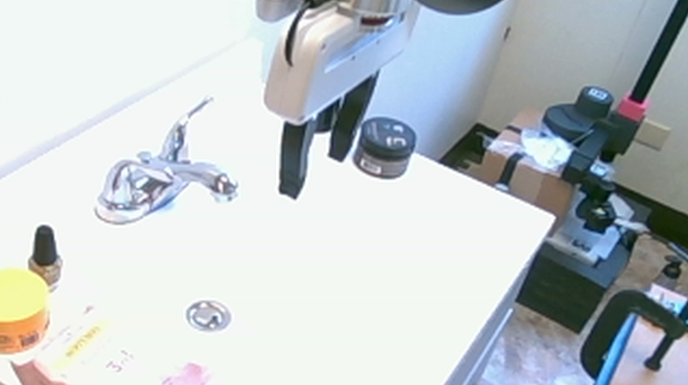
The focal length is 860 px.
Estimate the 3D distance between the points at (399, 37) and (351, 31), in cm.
11.2
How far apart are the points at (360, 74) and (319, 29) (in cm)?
10.4
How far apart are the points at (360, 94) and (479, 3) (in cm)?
25.0
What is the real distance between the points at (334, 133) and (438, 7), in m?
0.27
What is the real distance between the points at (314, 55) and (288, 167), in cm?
13.6
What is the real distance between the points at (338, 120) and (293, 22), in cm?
19.9
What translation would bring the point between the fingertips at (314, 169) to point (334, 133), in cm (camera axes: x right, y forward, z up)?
2.0, 1.6, 3.7
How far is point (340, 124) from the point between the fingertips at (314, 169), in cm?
5.1
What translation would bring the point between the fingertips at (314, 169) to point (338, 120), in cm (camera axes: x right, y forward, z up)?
2.3, 0.6, 4.8
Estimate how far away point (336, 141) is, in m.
0.82
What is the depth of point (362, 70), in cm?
72.2
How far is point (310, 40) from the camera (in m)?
0.63
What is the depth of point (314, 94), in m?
0.66
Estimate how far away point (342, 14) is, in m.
0.65
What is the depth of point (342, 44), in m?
0.67
